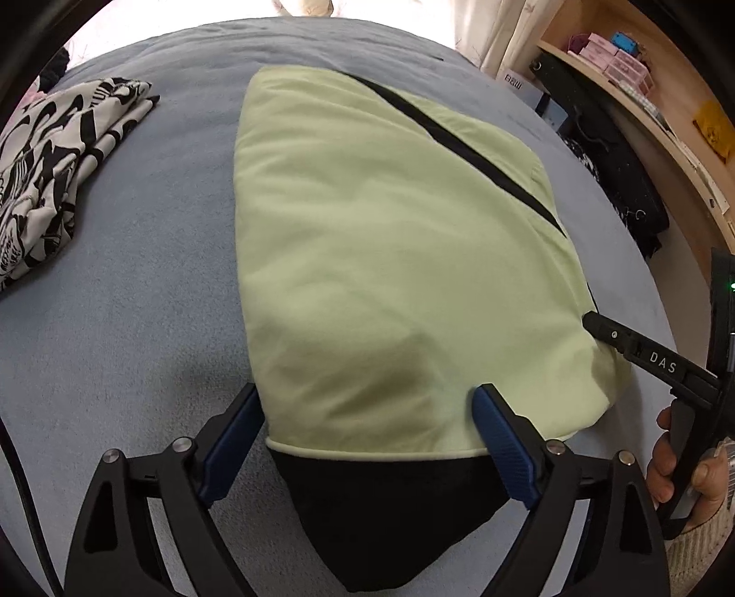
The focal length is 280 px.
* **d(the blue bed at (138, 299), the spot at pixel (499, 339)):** 17.8 cm
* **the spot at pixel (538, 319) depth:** 13.9 cm
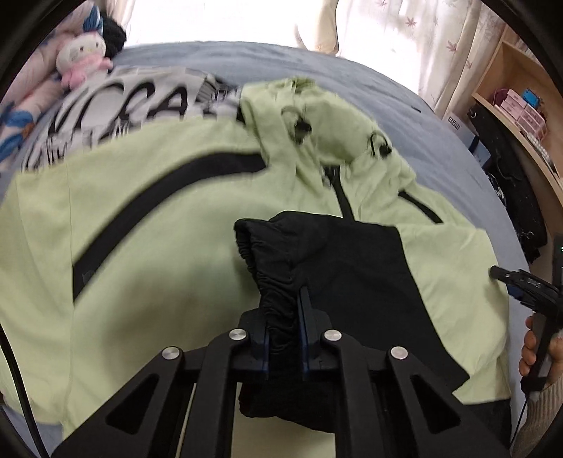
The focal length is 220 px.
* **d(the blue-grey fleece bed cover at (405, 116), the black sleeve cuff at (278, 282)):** 59.0 cm
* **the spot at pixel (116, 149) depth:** 12.9 cm
